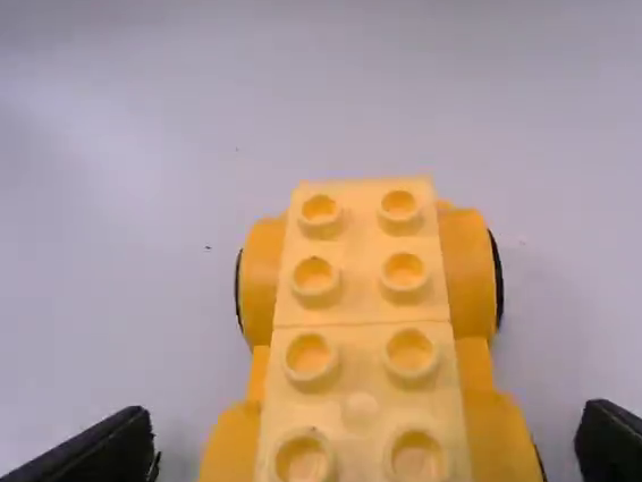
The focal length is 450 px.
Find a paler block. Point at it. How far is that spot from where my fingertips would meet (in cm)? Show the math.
Where the fingertips would meet: at (367, 429), depth: about 9.5 cm
Paler block: at (364, 447), depth: about 6.4 cm
Forward = object depth - fingertip depth = 6.4 - 9.5 = -3.1 cm
Right of the fingertips: about -0.1 cm
Down from the fingertips: about -0.9 cm
Straight-line distance = sqrt(forward^2 + right^2 + down^2) = sqrt((-3.1)^2 + (-0.1)^2 + (-0.9)^2) = 3.2 cm
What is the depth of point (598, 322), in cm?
11.7
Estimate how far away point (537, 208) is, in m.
0.14
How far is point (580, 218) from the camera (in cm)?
13.9
